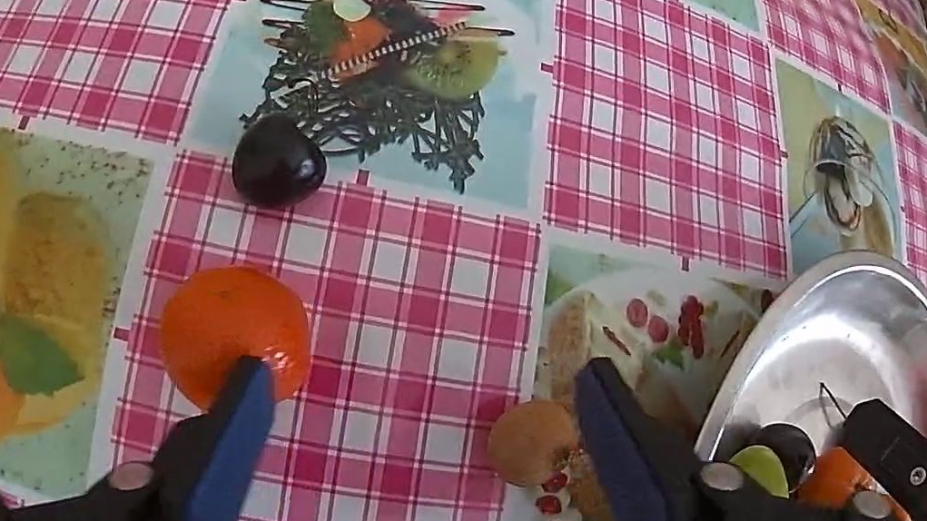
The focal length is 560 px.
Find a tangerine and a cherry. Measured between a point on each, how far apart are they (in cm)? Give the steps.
Tangerine: at (234, 331), depth ≈ 12.7 cm
Cherry: at (280, 171), depth ≈ 15.5 cm
Offset in the image plane ≈ 4.1 cm
Depth offset = 15.5 − 12.7 = 2.8 cm
Total distance = √(offset in the image plane² + depth offset²) = √(4.1² + 2.8²) = 5.0 cm
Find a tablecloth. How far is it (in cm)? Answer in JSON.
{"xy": [407, 272], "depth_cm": 17.3}
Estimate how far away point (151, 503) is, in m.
0.067
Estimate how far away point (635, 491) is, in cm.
8.0
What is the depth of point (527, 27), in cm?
20.8
